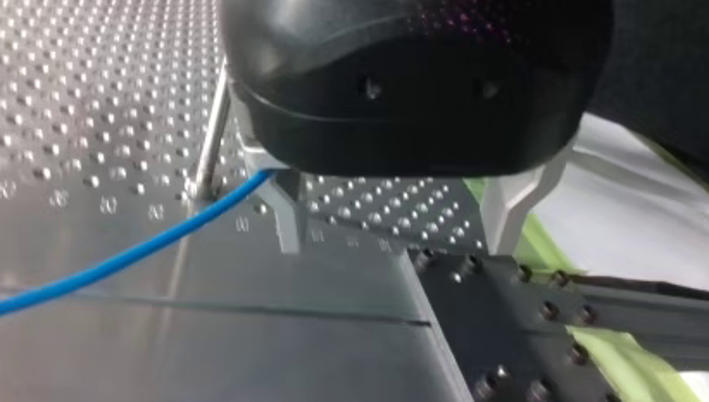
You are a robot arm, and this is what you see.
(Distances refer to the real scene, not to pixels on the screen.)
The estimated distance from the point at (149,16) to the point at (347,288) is 0.305 m.
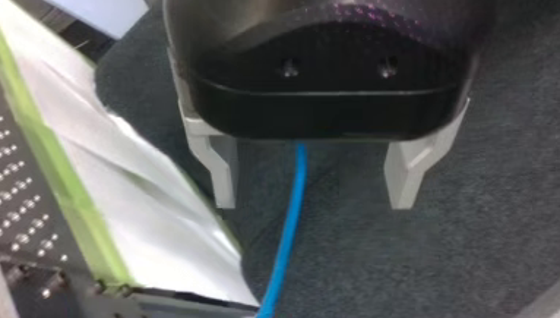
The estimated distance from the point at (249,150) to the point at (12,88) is 0.460 m.
